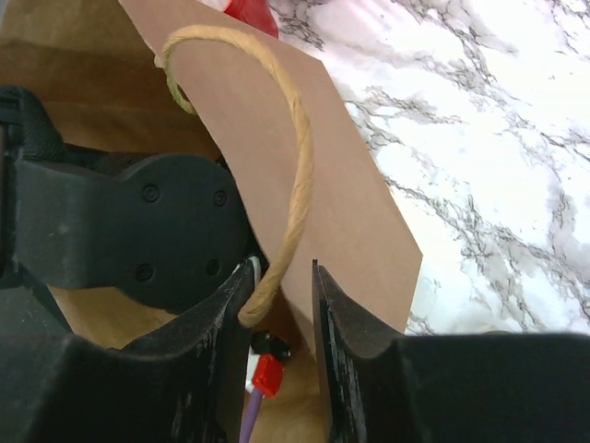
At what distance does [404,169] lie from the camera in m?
0.45

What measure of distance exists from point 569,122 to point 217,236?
0.46 metres

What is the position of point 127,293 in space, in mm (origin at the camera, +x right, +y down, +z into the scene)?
(-58, 24, 123)

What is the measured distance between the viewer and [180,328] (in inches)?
3.26

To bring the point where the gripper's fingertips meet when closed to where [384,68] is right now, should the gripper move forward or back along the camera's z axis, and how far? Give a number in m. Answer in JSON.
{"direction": "forward", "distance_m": 0.297}

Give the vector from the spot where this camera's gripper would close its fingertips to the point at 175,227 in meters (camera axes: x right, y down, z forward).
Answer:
(-0.037, -0.018, -0.022)

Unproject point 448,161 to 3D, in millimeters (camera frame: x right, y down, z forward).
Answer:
(185, -77, 443)

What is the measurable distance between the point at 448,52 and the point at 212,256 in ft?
1.39

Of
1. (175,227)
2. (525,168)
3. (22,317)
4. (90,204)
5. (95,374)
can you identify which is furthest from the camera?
(22,317)

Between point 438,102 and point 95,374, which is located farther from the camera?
point 438,102

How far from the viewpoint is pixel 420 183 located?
45.0 cm

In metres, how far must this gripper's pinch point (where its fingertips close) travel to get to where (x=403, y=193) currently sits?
0.34

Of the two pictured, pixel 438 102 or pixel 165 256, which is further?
pixel 438 102

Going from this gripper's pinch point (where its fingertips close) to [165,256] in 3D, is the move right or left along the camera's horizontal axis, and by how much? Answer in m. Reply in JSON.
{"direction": "left", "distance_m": 0.040}

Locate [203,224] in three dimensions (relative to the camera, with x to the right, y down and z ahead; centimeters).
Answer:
(-3.7, 0.0, 14.0)

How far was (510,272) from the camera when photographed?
44.1 cm

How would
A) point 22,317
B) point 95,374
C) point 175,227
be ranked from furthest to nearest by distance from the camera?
1. point 22,317
2. point 175,227
3. point 95,374

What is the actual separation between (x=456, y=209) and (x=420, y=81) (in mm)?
162

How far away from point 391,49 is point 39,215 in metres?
0.44

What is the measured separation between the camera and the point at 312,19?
45.5 centimetres

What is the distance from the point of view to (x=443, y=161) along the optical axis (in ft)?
1.46

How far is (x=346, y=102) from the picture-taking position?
1.500ft

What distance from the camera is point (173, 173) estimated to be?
0.411 ft

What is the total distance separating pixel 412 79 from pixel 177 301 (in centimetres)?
41.3

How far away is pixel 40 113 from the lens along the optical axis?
15.4 centimetres

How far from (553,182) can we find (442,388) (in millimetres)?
496

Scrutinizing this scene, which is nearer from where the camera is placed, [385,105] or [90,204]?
[90,204]
